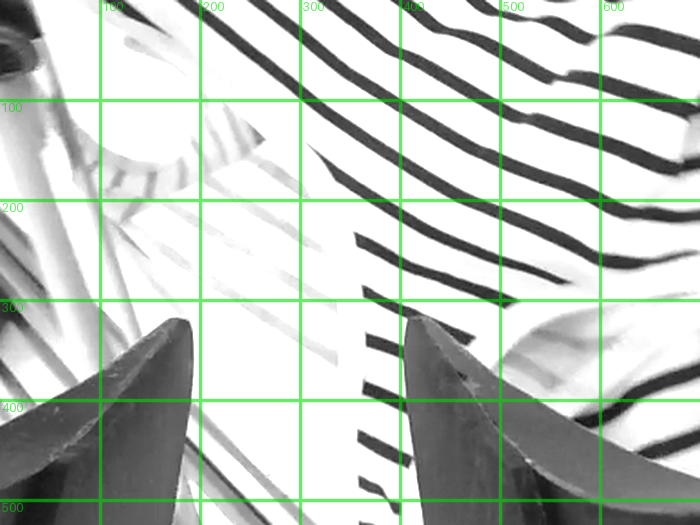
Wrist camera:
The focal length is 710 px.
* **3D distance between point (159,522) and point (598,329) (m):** 0.171
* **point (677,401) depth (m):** 0.227
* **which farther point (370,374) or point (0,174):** point (0,174)
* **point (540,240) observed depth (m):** 0.252
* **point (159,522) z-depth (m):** 0.111
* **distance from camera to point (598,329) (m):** 0.238
